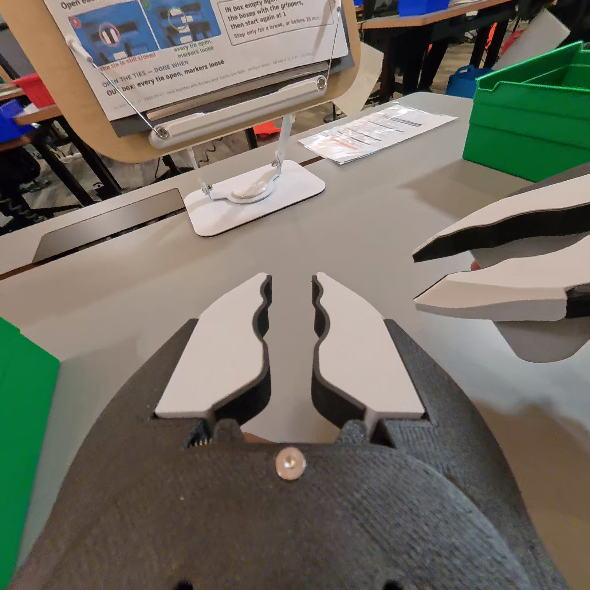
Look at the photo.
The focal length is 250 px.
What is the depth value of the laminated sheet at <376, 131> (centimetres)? 53.7 centimetres
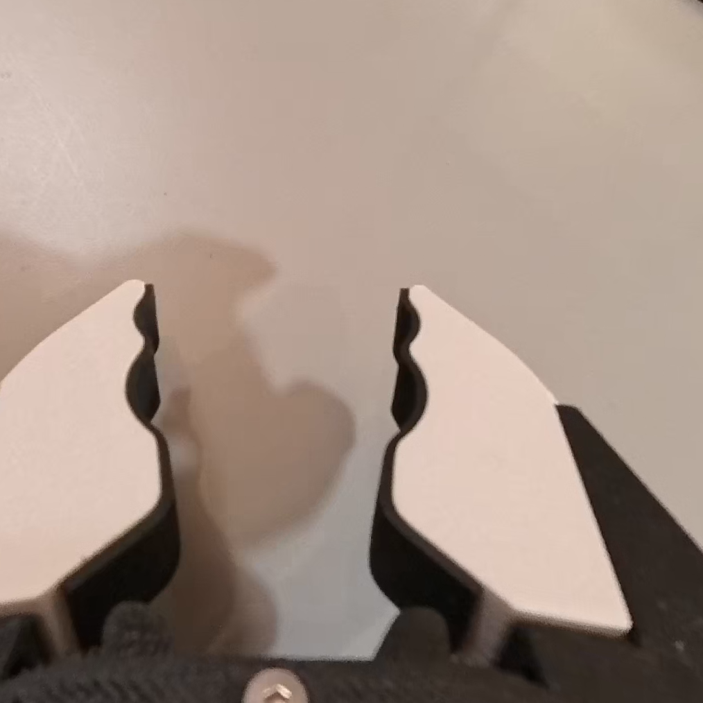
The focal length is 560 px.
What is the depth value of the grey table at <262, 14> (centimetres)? 21.0 centimetres
